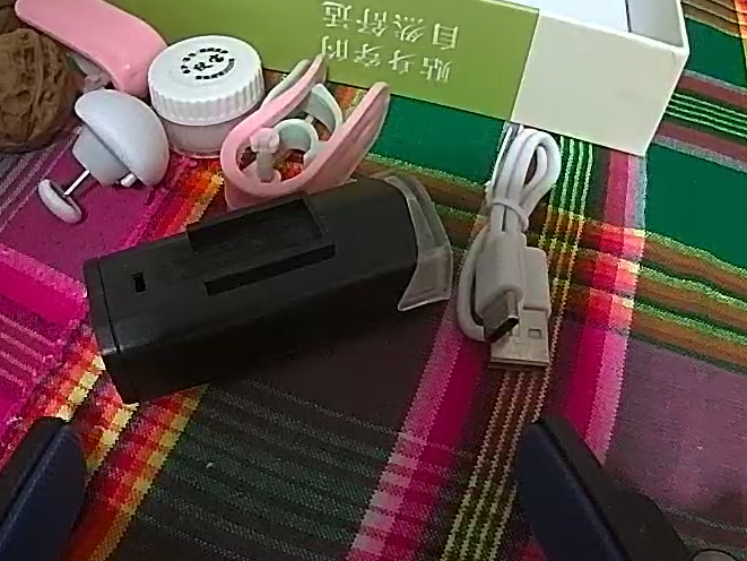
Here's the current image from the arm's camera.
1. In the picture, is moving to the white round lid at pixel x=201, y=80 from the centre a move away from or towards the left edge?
towards
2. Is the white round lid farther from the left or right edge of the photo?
right
